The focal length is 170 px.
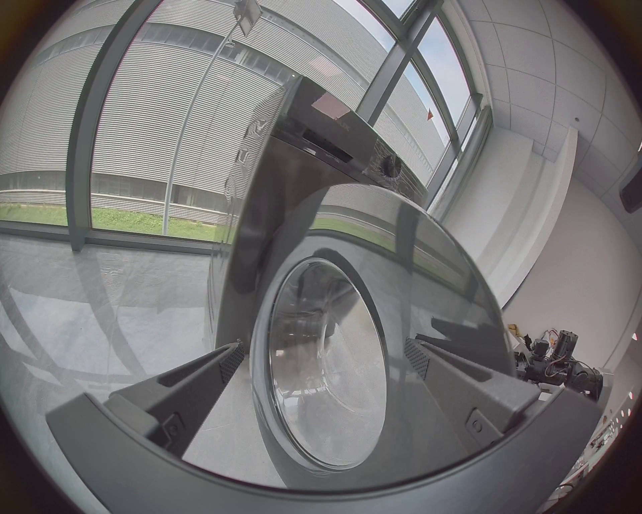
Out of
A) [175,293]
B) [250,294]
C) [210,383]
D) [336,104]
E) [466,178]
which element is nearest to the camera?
[210,383]

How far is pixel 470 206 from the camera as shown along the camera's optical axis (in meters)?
1.779

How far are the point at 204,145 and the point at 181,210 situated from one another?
0.385 meters

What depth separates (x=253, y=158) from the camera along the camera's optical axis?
0.274m

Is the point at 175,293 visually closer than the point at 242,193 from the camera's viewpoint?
No

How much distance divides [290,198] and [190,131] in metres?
0.815

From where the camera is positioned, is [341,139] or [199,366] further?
[341,139]

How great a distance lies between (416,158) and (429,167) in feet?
1.249

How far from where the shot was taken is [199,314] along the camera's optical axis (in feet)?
2.069

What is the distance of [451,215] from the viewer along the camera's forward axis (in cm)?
200.4

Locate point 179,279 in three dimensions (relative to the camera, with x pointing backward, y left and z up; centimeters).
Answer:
(-71.2, 70.3, -11.9)

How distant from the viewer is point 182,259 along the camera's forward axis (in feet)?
2.706

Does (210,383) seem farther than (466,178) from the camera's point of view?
No

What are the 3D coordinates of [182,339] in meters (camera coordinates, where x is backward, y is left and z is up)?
(-0.501, 0.521, -0.314)

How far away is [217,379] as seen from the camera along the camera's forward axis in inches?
2.64

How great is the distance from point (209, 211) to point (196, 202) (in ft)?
0.320

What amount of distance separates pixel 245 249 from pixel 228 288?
4.41 inches

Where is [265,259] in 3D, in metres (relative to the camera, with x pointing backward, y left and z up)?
(-0.356, 0.116, -0.006)

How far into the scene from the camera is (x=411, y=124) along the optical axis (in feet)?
3.741

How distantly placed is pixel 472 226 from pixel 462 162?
852 millimetres

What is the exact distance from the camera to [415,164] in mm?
1503

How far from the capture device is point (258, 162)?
0.850 feet

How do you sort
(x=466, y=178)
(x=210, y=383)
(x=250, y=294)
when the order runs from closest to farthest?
(x=210, y=383)
(x=250, y=294)
(x=466, y=178)
